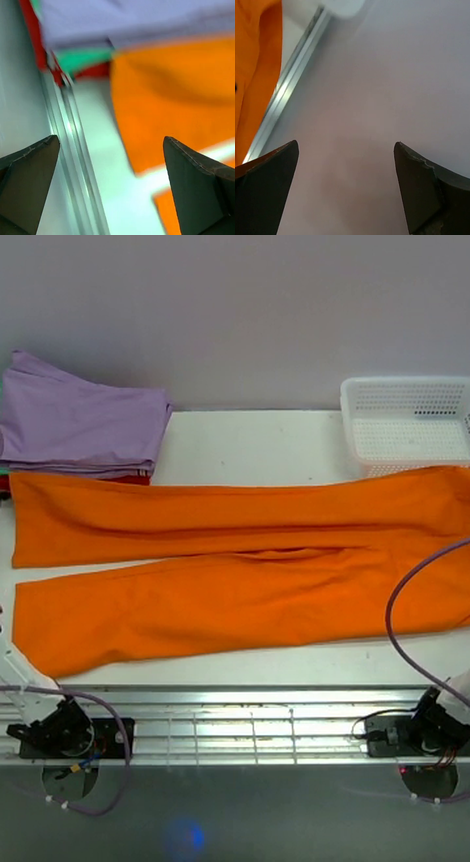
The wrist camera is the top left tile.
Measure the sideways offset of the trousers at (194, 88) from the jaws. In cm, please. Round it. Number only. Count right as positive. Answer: 13
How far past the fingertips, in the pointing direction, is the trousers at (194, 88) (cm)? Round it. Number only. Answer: 15
